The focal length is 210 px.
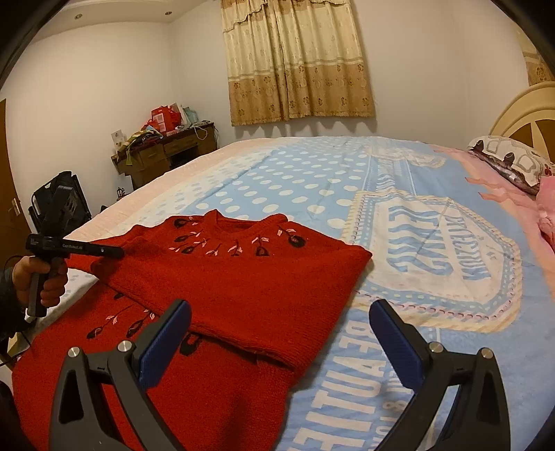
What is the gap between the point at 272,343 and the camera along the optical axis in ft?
0.502

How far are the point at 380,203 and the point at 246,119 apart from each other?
7.164 feet

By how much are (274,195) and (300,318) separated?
0.323 meters

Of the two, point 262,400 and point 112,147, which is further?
point 112,147

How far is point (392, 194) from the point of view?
384mm

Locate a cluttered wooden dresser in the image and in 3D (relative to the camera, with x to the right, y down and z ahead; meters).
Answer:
[162, 153], at (-1.138, -0.837, 1.741)

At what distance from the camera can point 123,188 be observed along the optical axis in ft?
5.959

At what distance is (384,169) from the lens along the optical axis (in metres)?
0.520

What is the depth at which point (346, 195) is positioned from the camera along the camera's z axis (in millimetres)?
407

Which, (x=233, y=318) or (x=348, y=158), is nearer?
(x=233, y=318)

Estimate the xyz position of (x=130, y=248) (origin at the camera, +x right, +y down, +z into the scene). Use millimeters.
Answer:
(-251, 16, 296)

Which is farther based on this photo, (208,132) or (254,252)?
(208,132)

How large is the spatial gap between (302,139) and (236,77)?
152.5cm

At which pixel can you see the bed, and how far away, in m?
(433, 243), 0.252 m

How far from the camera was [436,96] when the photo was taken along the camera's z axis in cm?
118.2

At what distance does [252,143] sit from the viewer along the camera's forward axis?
3.874 ft

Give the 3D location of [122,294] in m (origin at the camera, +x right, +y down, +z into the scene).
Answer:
(-0.221, 0.077, 0.233)

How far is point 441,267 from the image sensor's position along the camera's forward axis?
0.698ft

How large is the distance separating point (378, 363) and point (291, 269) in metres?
0.140

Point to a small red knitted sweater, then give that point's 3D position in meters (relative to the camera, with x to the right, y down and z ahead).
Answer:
[239, 278], at (-0.047, 0.045, 0.242)
